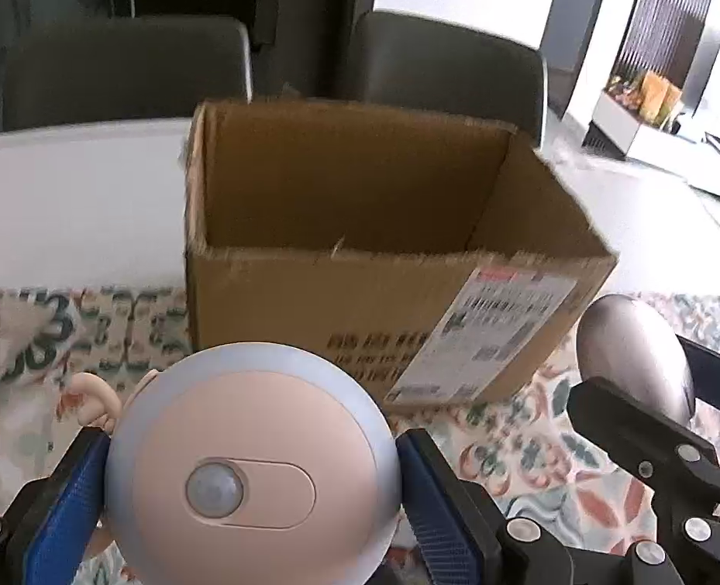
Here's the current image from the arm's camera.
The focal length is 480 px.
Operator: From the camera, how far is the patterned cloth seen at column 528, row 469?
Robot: 32.6cm from the camera.
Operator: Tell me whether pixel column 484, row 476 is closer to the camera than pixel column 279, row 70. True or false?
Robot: True.
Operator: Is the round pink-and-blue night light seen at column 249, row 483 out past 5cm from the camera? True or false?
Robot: True.
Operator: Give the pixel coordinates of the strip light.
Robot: No strip light in view, so I can't say.
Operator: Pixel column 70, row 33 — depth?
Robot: I'd estimate 50.4cm.
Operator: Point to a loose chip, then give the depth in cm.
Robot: The camera can't see the loose chip from here.
